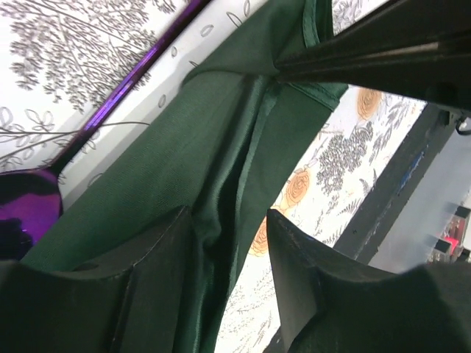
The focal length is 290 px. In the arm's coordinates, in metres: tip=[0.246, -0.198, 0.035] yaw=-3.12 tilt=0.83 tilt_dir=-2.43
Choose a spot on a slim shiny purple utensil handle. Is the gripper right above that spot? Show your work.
Slim shiny purple utensil handle: at (184, 21)
Going straight down, the gripper lands at: (216, 207)
Error right in the image ≈ -0.011 m
Error up in the image ≈ 0.088 m
Image right, in the arm's axes = (cos(yaw), sin(yaw)) = (cos(-3.12), sin(-3.12)) = (-1.000, -0.022)
Image up, in the arm's axes = (-sin(yaw), cos(yaw)) = (0.022, -1.000)
Move = error right · image right + error up · image up = -0.011 · (-1.000, -0.022) + 0.088 · (0.022, -1.000) = (0.013, -0.088) m
New position = tip + move = (0.246, -0.198) + (0.013, -0.088) = (0.259, -0.286) m
Length of the move = √(0.013² + (-0.088)²) = 0.089 m
Lined up (within 0.02 m)? 0.089 ≥ 0.02, so no
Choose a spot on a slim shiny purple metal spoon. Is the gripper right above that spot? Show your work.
Slim shiny purple metal spoon: at (30, 194)
Going straight down, the gripper lands at: (216, 207)
Error right in the image ≈ -0.079 m
Error up in the image ≈ 0.030 m
Image right, in the arm's axes = (cos(yaw), sin(yaw)) = (cos(-3.12), sin(-3.12)) = (-1.000, -0.022)
Image up, in the arm's axes = (-sin(yaw), cos(yaw)) = (0.022, -1.000)
Move = error right · image right + error up · image up = -0.079 · (-1.000, -0.022) + 0.030 · (0.022, -1.000) = (0.080, -0.028) m
New position = tip + move = (0.246, -0.198) + (0.080, -0.028) = (0.326, -0.226) m
Length of the move = √(0.080² + (-0.028)²) = 0.085 m
Lined up (within 0.02 m)? 0.085 ≥ 0.02, so no
